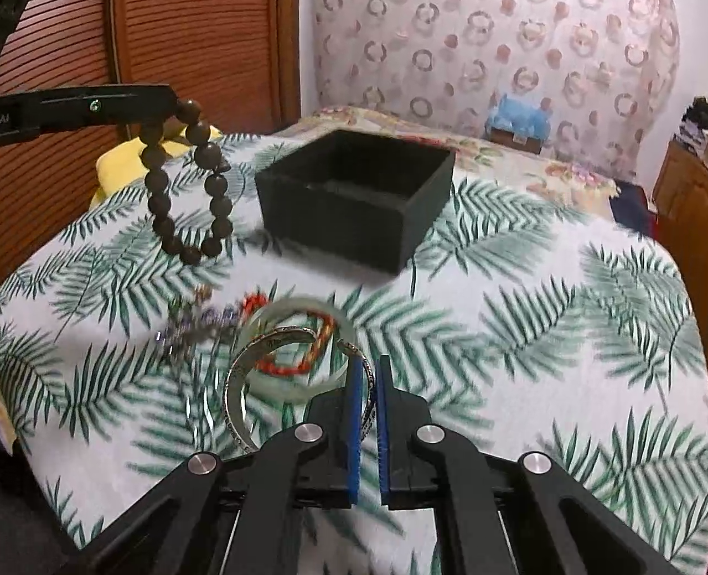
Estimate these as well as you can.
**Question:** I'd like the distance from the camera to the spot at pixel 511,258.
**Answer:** 0.260 meters

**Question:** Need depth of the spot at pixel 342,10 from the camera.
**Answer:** 1.680 meters

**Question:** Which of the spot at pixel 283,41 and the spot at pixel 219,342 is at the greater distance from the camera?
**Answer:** the spot at pixel 283,41

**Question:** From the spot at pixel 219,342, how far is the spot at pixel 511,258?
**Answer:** 0.231 meters

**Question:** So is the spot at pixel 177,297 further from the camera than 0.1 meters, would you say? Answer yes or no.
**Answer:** yes

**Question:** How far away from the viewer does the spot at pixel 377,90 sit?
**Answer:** 1.983 meters

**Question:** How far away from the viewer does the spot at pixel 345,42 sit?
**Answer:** 1.833 meters

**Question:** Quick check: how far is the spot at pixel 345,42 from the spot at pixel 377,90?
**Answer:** 0.414 meters

